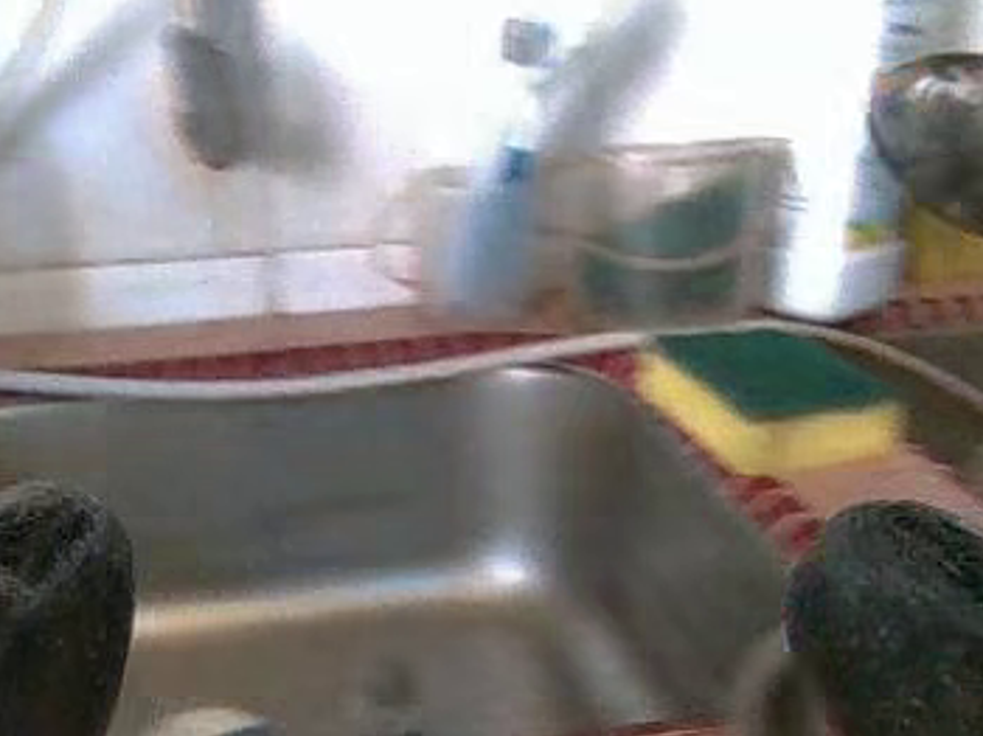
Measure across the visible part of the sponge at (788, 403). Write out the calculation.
True size ~ 10.0 cm
Edge pixels: (652, 403), (900, 403)
Size in the image = 900 - 652 = 248 px
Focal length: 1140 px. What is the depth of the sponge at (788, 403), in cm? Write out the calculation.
Distance from the camera = focal length * true size / size in the image = 1140 * 10.0 / 248 = 46.0 cm
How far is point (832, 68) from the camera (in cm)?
55.8
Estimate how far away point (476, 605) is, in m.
0.623
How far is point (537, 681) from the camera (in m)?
0.576
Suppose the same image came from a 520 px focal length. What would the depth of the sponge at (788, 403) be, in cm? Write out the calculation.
Distance from the camera = focal length * true size / size in the image = 520 * 10.0 / 248 = 21.0 cm
